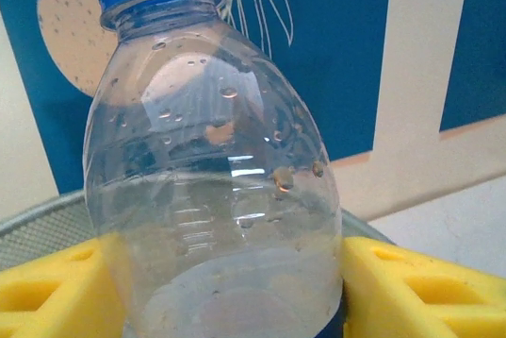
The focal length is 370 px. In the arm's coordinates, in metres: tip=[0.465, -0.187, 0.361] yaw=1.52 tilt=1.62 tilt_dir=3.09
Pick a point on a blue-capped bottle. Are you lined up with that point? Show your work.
Blue-capped bottle: at (211, 194)
Going straight down, the gripper lands at: (235, 255)
Offset right in the picture ≈ -0.003 m
Offset up in the picture ≈ -0.011 m (measured in the arm's xy plane; from this camera angle, the point appears above the landing spot)
Picture right, in the arm's axes = (cos(yaw), sin(yaw)) = (cos(1.52), sin(1.52)) = (0.051, 0.999)
Picture up, in the arm's axes = (-sin(yaw), cos(yaw)) = (-0.999, 0.051)
Move = offset right · picture right + offset up · picture up = -0.003 · (0.051, 0.999) + (-0.011) · (-0.999, 0.051) = (0.011, -0.004) m
New position = tip + move = (0.465, -0.187) + (0.011, -0.004) = (0.476, -0.191) m
Distance to move = √(0.011² + (-0.004)²) = 0.012 m
Lined up (within 0.02 m)? 0.012 < 0.02, so yes
